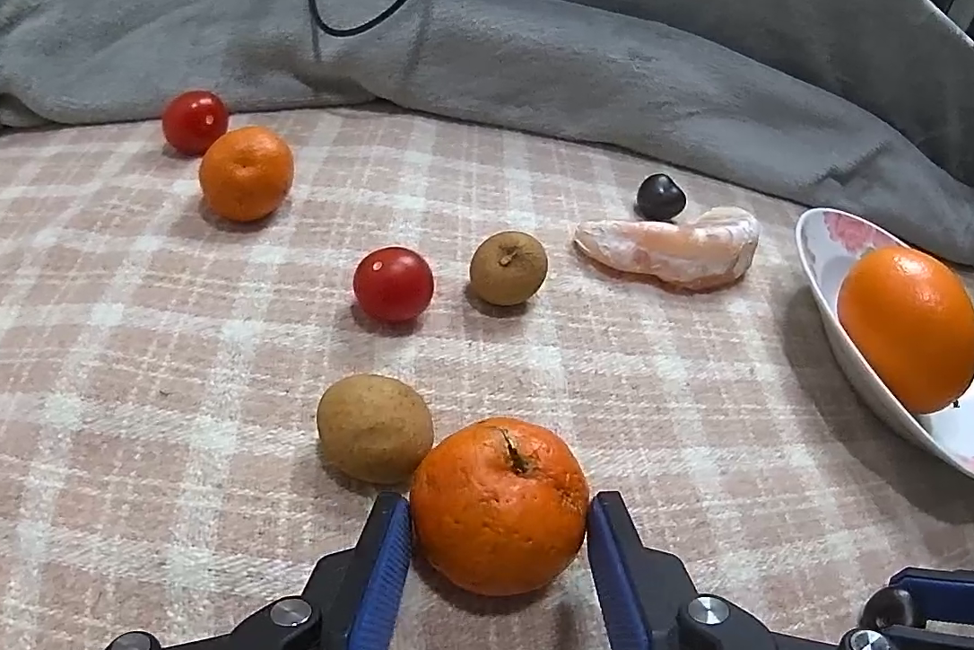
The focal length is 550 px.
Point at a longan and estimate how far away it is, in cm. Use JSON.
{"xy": [508, 268], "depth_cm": 17.8}
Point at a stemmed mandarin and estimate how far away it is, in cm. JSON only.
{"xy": [500, 505], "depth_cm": 10.6}
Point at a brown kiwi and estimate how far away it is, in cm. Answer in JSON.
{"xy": [375, 428], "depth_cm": 12.5}
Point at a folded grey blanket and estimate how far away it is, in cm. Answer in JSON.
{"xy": [510, 38], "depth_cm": 24.8}
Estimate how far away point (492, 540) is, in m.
0.105
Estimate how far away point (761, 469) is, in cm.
17.2
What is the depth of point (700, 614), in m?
0.076
